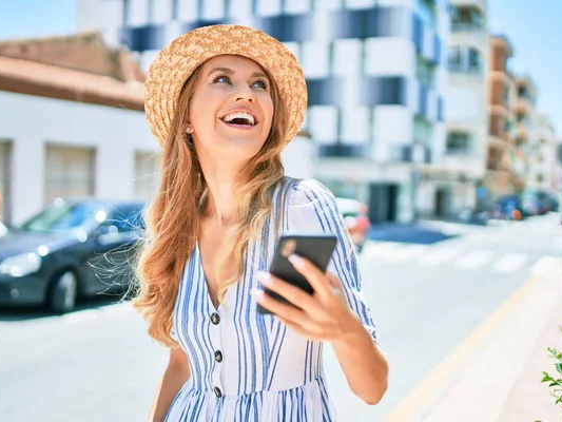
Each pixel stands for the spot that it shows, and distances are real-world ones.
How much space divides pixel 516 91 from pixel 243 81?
80953 millimetres

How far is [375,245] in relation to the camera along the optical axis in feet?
69.1

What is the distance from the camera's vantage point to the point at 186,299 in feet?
5.56

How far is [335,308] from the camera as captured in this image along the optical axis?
3.60ft

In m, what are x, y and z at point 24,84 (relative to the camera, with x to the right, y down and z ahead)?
(-6.06, -2.98, 14.64)

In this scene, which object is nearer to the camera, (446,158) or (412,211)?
(412,211)

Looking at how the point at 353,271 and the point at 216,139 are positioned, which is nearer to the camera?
the point at 353,271

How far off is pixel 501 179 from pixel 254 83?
67845 mm

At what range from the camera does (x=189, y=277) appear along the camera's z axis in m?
1.74

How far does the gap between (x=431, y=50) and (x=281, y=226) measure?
3907 cm

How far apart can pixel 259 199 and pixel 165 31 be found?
108 feet

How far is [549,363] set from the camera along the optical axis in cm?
531

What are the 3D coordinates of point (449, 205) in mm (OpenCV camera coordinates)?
(13992, -480, 51159)

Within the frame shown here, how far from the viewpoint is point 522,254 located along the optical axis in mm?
18844

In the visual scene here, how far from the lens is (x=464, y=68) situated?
47.7m

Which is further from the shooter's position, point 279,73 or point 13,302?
point 13,302

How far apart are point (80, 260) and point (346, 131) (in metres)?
27.1

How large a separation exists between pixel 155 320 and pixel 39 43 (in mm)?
17009

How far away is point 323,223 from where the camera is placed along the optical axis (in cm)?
148

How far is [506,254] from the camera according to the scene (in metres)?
18.7

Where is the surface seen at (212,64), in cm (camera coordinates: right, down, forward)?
(-20, -43, 182)

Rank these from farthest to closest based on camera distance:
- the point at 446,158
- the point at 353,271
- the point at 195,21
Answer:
the point at 446,158, the point at 195,21, the point at 353,271

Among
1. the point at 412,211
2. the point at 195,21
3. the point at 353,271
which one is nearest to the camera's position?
the point at 353,271
